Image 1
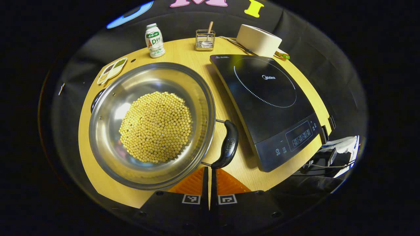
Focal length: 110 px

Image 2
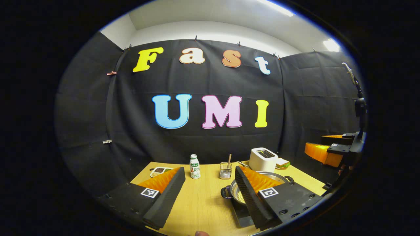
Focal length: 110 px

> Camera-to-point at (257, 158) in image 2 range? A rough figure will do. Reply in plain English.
Roughly 583 mm from the viewpoint.
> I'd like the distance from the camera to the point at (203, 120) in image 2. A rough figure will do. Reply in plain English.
882 mm, roughly.
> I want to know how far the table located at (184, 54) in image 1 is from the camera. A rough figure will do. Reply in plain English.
Roughly 341 mm from the viewpoint.
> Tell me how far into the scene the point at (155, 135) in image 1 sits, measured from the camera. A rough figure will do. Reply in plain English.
The point at (155, 135) in image 1 sits about 198 mm away.
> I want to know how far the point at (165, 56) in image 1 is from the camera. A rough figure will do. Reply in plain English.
Looks like 333 mm.
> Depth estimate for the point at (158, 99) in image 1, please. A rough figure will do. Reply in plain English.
Looks like 226 mm.
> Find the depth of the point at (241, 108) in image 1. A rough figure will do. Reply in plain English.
It's roughly 192 mm from the lens.
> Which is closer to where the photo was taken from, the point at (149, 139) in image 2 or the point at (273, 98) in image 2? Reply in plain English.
The point at (149, 139) in image 2 is nearer.
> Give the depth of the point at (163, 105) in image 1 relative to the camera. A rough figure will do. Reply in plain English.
223 mm from the camera.
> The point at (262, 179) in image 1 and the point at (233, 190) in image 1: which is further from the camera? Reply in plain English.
The point at (262, 179) in image 1 is deeper.
